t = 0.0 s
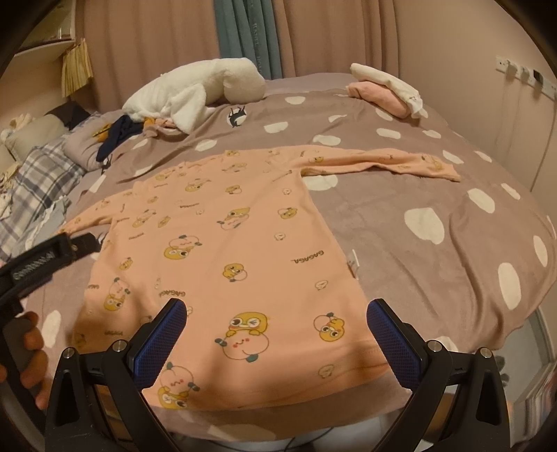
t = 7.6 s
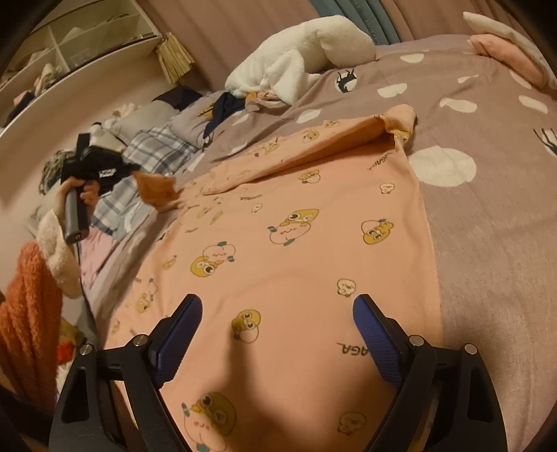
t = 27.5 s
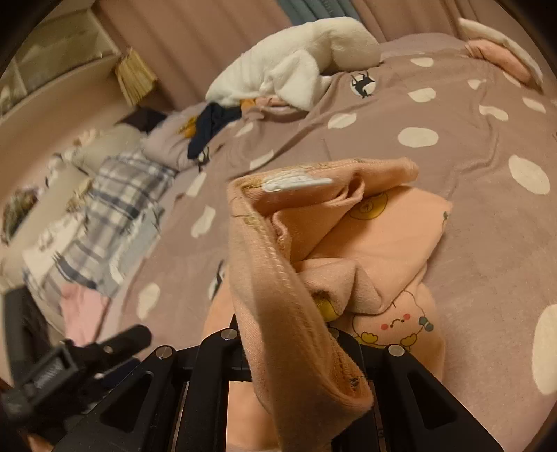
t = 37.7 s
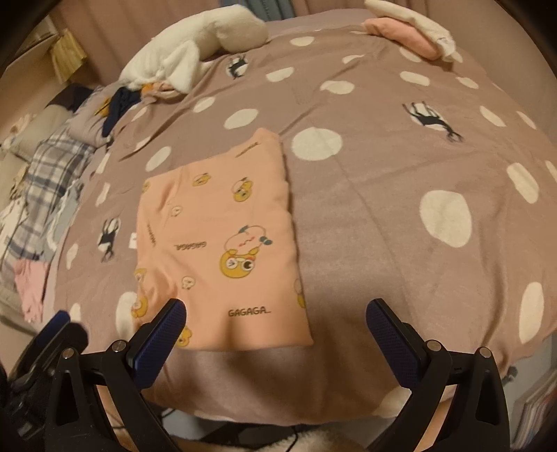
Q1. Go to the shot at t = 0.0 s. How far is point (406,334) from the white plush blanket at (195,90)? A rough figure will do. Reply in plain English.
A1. Estimated: 78 cm.

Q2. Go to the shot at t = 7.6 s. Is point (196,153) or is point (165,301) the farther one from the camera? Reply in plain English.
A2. Point (196,153).

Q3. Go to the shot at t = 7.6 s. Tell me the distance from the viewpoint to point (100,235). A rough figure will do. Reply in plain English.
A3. Roughly 61 cm.

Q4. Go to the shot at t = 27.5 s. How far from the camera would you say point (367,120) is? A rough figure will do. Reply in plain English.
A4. The depth is 33 cm.

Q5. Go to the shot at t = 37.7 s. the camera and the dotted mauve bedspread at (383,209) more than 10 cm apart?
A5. Yep

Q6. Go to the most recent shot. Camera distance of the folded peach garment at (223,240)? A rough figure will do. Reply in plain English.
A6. It's roughly 19 cm from the lens.

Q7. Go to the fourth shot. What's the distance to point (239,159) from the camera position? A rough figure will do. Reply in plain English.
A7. Looks like 23 cm.

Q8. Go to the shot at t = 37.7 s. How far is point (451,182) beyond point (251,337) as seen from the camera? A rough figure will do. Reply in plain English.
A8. It's 3 cm farther away.

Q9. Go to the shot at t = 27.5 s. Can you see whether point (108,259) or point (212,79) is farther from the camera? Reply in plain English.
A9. point (212,79)

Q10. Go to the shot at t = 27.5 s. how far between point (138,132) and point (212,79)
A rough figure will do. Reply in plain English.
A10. It's about 61 cm.

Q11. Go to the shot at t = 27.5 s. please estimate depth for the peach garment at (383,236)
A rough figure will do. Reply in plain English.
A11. I'd say 12 cm.

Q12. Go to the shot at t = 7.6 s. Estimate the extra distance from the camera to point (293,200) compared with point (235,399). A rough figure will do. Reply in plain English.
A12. Close to 11 cm.

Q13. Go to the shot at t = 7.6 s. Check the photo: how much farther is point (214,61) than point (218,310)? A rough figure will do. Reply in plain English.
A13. Looks like 101 cm.

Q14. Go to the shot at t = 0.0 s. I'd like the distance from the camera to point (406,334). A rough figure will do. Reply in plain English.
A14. 7 cm from the camera.

